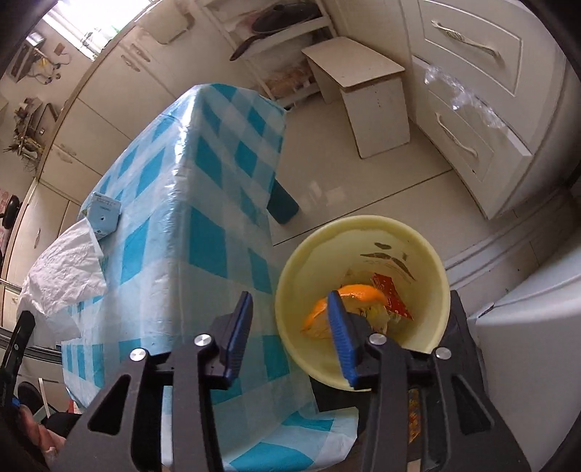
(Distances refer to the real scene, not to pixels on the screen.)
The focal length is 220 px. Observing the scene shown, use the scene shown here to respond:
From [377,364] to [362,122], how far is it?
0.58 meters

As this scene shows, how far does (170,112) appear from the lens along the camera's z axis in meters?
0.28

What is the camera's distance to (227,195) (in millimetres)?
270

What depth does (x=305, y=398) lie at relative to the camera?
0.870 feet

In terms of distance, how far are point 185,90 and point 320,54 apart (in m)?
0.67

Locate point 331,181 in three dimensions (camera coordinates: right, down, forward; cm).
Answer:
(11.7, -17.9, 62.1)

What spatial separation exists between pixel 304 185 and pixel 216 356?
0.63 meters

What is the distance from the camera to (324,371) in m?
0.24

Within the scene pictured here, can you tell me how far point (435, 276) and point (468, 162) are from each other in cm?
30.5

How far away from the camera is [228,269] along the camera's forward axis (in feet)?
0.72

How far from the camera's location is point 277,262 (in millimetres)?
384

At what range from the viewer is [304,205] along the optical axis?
24.81 inches

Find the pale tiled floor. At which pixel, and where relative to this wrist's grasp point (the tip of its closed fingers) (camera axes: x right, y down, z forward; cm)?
(345, 189), offset (15.0, -18.7, 46.7)

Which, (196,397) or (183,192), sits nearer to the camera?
(196,397)

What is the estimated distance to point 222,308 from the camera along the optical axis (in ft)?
0.61

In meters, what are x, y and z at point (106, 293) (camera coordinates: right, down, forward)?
(-0.213, 0.057, 0.188)

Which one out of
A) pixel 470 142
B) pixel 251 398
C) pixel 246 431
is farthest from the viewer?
pixel 470 142

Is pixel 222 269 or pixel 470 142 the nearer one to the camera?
pixel 222 269
